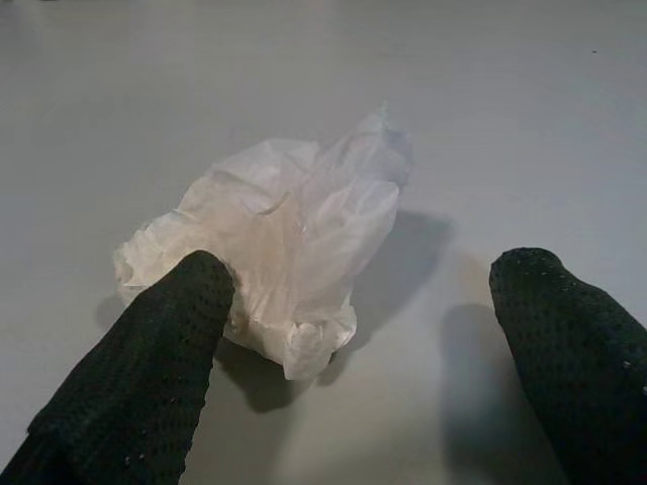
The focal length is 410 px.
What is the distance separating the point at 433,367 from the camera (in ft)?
0.350

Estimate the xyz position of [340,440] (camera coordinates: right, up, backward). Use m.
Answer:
(0.003, -0.046, -0.094)

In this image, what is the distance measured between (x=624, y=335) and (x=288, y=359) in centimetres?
6.0

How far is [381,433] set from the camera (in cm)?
9.5

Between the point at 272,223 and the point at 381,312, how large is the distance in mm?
44

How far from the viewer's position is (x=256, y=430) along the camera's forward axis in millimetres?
96

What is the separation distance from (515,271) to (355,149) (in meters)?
0.045

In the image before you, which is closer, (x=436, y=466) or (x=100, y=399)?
(x=100, y=399)

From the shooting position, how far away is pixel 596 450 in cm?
6.4

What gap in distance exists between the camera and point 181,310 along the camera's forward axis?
72 millimetres

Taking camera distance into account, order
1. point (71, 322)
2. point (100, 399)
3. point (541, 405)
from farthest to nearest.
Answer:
point (71, 322) → point (541, 405) → point (100, 399)

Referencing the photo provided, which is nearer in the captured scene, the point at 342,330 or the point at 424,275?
the point at 342,330

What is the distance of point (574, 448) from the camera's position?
0.070 m

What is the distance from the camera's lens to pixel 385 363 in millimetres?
108

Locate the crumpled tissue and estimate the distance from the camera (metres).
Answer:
[278, 253], 0.095 metres

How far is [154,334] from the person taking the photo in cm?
6.5

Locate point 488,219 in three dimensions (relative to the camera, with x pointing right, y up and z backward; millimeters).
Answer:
(60, 8, -151)
